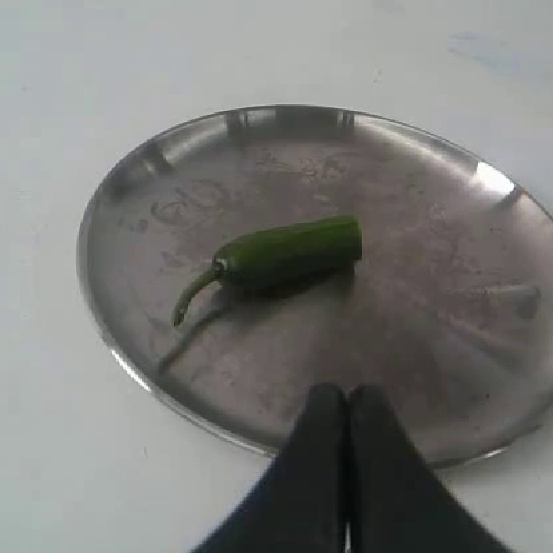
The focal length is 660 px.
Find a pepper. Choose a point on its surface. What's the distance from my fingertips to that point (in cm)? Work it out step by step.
Where the fingertips would meet: at (348, 433), depth ≈ 12.0 cm
Pepper: at (289, 250), depth ≈ 31.3 cm
Ahead = object depth − fingertip depth = 31.3 − 12.0 = 19.3 cm
Right of the fingertips ≈ -2.5 cm
Down from the fingertips ≈ -3.5 cm
Straight-line distance = √(ahead² + right² + down²) = √(19.3² + (-2.5)² + (-3.5)²) = 19.8 cm
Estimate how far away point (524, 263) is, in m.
0.37
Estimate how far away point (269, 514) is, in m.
0.08
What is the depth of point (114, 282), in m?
0.30
